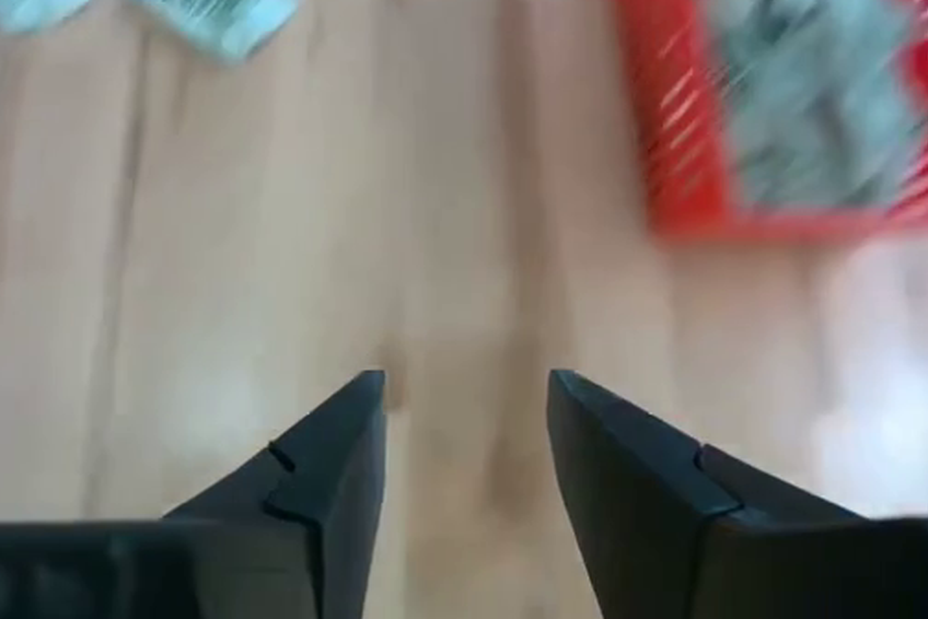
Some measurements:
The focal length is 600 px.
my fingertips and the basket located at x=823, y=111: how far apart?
15.8 cm from the fingertips.
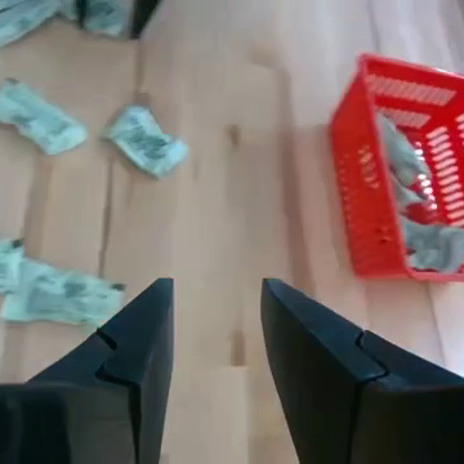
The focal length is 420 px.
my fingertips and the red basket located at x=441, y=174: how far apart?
29.0 cm from the fingertips.
